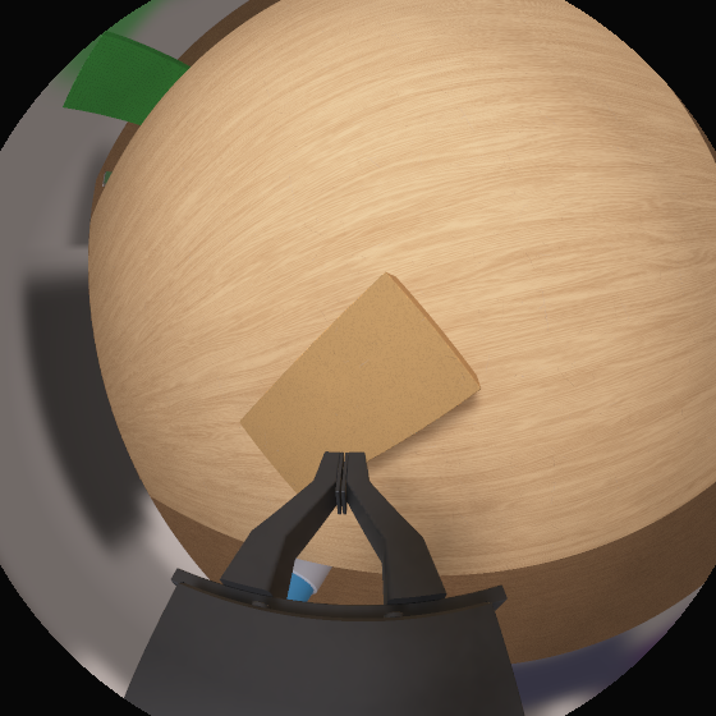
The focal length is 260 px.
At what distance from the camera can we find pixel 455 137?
14.7cm

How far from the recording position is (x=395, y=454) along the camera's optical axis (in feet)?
0.738

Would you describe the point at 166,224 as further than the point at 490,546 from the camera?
Yes

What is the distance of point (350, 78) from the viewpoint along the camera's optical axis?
0.156m

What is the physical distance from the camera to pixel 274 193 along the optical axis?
0.214 metres

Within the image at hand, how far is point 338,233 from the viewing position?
0.201m

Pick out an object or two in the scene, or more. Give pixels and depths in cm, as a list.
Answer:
- box [361, 385]: 18.4 cm

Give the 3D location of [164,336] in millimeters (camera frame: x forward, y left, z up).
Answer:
(329, 309, 34)

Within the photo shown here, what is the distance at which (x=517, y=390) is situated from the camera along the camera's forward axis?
6.93 inches

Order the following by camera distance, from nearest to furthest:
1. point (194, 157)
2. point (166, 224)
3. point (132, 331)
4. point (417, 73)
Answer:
point (417, 73) → point (194, 157) → point (166, 224) → point (132, 331)

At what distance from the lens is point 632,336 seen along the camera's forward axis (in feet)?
0.416

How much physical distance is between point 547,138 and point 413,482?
341 millimetres

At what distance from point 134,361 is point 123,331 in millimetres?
88

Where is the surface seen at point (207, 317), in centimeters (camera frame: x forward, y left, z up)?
(27.8, 18.6, 5.0)

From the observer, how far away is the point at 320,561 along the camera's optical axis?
0.312 meters

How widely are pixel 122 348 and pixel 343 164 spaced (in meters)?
0.612

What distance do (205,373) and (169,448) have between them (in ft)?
0.884
